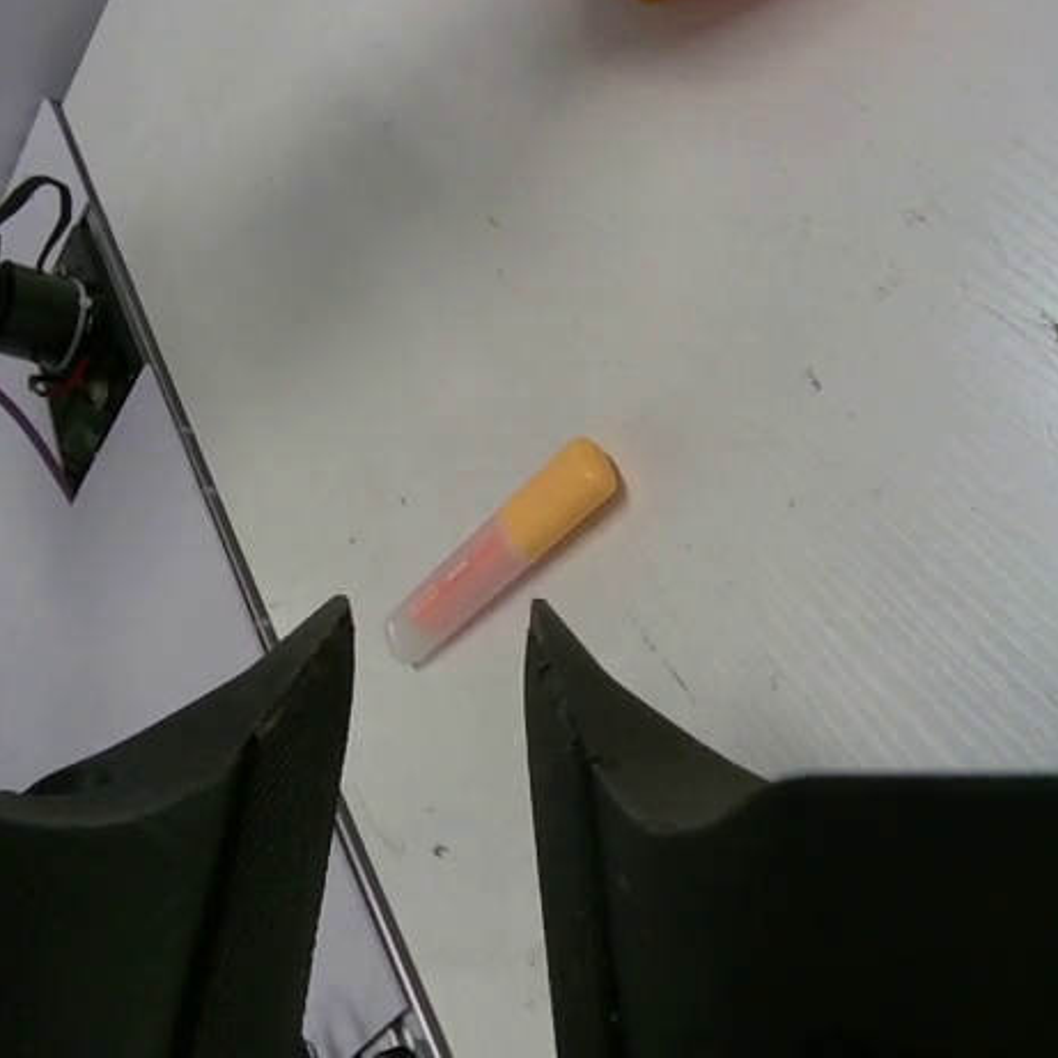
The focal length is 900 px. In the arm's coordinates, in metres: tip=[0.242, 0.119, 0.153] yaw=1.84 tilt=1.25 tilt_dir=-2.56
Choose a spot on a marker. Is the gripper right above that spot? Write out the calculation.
Marker: pixel (574, 483)
Where the gripper would land: (801, 672)
Offset right in the picture ≈ -0.064 m
Offset up in the picture ≈ 0.063 m
Picture right, in the arm's axes = (cos(yaw), sin(yaw)) = (cos(1.84), sin(1.84)) = (-0.266, 0.964)
Picture up, in the arm's axes = (-sin(yaw), cos(yaw)) = (-0.964, -0.266)
Move = offset right · picture right + offset up · picture up = -0.064 · (-0.266, 0.964) + 0.063 · (-0.964, -0.266) = (-0.044, -0.078) m
Target = tip + move = (0.242, 0.119) + (-0.044, -0.078) = (0.198, 0.041) m
Distance to move = √((-0.044)² + (-0.078)²) = 0.090 m
Lined up (within 0.02 m)? 0.090 ≥ 0.02, so no
